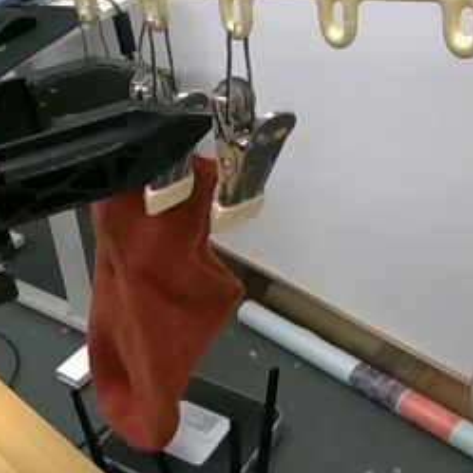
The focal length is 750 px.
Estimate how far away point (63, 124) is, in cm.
22.2
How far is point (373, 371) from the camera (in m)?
1.219
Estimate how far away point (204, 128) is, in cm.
23.4
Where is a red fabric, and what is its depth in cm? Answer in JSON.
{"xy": [164, 291], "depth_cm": 31.0}
